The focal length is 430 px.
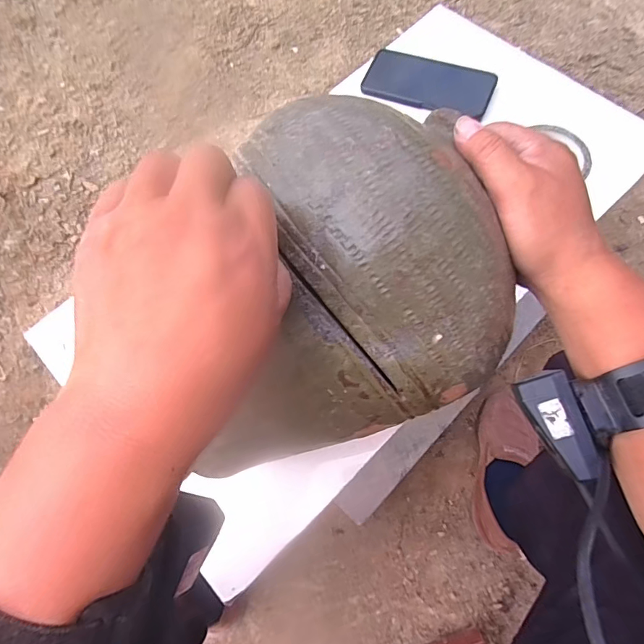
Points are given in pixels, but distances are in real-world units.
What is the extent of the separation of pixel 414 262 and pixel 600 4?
1.350m

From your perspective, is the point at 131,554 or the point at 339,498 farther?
the point at 339,498

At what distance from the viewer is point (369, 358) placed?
256mm

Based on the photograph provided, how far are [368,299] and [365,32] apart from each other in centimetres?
116.0

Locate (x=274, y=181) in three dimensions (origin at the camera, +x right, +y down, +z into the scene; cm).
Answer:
(-2.7, -7.9, 24.3)

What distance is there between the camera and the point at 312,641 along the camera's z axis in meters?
0.667

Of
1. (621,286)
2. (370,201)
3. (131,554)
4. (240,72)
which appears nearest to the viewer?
(131,554)

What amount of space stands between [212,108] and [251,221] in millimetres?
1031

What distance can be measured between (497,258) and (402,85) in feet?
1.355

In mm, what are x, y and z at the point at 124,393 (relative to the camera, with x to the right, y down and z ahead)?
(-74, 27, 160)

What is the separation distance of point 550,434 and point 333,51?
3.720 feet

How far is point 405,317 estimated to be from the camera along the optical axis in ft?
0.794

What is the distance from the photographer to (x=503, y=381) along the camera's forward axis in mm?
794

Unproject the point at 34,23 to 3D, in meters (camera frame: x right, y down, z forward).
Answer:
(-0.799, -0.829, 1.192)

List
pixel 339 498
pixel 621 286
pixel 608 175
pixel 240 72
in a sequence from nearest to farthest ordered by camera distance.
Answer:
pixel 621 286
pixel 608 175
pixel 339 498
pixel 240 72

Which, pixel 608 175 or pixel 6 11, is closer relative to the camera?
pixel 608 175

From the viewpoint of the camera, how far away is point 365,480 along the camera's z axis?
0.697 meters

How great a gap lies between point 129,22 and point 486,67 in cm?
106.8

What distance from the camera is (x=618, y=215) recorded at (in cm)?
89.5

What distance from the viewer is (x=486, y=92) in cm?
54.3

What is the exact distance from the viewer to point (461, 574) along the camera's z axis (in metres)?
0.692

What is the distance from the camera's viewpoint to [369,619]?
2.219ft

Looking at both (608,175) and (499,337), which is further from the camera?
(608,175)
